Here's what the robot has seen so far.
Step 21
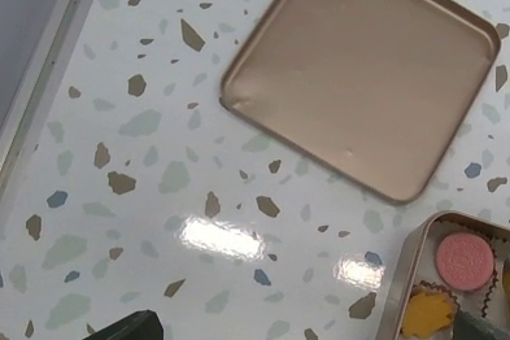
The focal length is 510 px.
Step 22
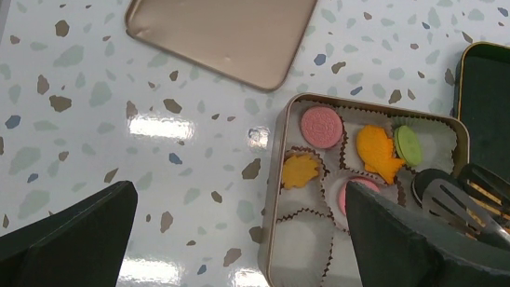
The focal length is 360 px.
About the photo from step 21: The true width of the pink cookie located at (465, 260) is 4.2 cm.
